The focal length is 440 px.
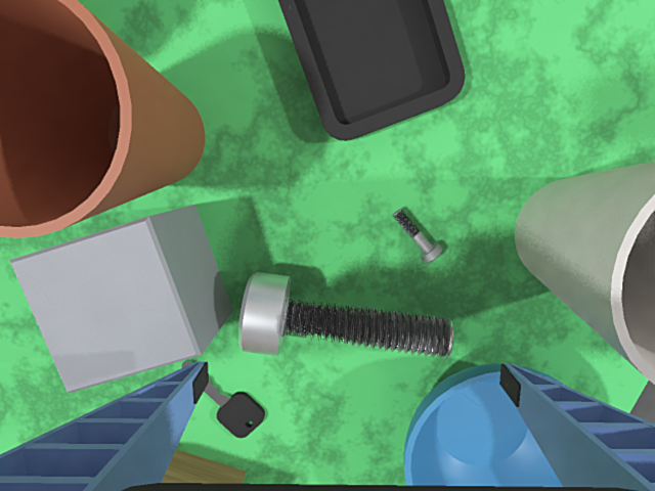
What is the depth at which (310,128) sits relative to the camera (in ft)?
0.70

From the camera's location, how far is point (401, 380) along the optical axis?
0.769 feet

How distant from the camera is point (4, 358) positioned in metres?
0.24

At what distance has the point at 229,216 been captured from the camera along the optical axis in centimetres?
22.1

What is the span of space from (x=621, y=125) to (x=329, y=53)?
0.470ft

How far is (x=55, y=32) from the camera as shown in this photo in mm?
143

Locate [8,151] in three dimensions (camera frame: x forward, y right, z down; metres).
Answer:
(0.153, -0.111, -0.033)

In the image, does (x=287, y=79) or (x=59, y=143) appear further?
(x=287, y=79)

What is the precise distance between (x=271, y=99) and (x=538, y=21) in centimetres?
12.9

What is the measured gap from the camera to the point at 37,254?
16.7cm

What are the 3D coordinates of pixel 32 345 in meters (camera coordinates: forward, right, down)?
(0.235, -0.158, 0.053)

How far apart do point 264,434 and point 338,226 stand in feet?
0.40

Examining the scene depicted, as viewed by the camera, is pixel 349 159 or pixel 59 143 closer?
pixel 59 143

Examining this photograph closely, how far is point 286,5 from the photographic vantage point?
19.2 cm

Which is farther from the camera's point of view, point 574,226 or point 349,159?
point 349,159

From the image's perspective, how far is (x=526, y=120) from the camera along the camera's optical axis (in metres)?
0.21

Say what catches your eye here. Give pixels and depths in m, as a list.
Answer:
- cup (594, 251): 0.136 m
- block (126, 298): 0.169 m
- tray (375, 60): 0.204 m
- bowl (474, 436): 0.235 m
- key (234, 409): 0.236 m
- bolt (333, 322): 0.202 m

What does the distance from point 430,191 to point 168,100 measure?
0.13 metres
